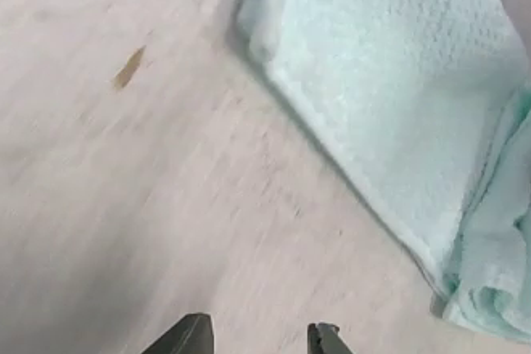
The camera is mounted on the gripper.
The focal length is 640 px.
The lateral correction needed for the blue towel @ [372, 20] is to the right.
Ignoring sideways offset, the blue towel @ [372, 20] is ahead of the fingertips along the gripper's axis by 12.7 cm.
